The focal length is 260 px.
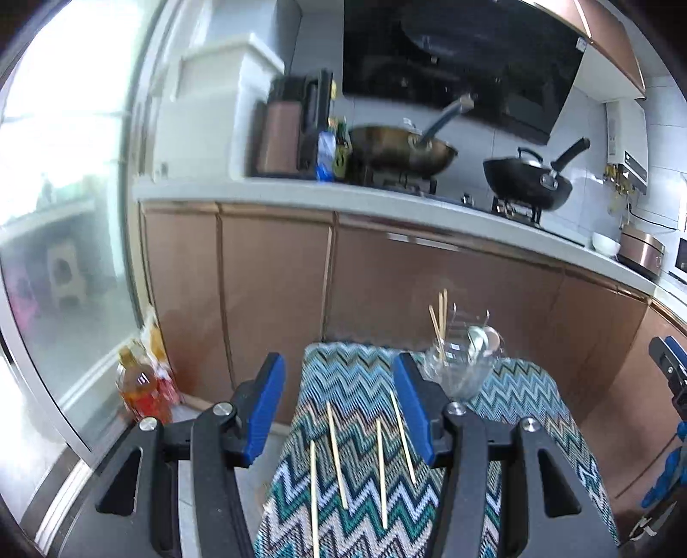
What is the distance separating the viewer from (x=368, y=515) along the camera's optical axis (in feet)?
0.803

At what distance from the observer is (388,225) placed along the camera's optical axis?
490 mm

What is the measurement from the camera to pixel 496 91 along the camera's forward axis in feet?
2.122

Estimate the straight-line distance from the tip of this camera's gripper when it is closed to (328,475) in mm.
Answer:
282

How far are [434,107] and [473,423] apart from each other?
109.0 cm

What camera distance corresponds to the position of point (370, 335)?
0.596m

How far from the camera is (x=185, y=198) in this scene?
51.0 centimetres

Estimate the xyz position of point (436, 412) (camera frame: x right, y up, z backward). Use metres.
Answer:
(0.032, -0.041, -0.077)

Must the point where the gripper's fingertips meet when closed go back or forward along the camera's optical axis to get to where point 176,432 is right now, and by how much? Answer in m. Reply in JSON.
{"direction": "back", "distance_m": 0.064}

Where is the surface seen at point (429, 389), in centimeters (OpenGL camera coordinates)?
(3.3, -3.8, -8.9)

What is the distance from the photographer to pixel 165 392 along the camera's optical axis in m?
0.730

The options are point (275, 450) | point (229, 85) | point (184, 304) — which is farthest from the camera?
point (275, 450)

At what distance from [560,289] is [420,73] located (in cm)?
84.4

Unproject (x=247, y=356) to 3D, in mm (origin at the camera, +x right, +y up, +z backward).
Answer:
(-252, -182, -667)

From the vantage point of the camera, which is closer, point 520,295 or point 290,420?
point 520,295

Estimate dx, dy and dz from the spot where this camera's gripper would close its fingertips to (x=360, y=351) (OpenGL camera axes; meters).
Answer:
(0.046, -0.105, -0.444)

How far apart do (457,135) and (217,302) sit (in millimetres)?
1061

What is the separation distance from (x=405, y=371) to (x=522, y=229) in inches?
20.34

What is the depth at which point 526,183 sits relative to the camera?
22.19 inches

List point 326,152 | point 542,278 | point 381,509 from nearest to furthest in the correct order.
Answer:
point 381,509, point 542,278, point 326,152

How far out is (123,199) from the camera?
2.074 feet

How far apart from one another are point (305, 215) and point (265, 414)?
0.459 meters

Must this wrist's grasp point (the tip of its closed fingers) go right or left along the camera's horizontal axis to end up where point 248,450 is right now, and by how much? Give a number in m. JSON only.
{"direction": "left", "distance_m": 0.028}

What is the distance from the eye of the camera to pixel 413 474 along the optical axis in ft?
0.992

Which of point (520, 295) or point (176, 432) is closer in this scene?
point (176, 432)

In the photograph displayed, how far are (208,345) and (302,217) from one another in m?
0.459
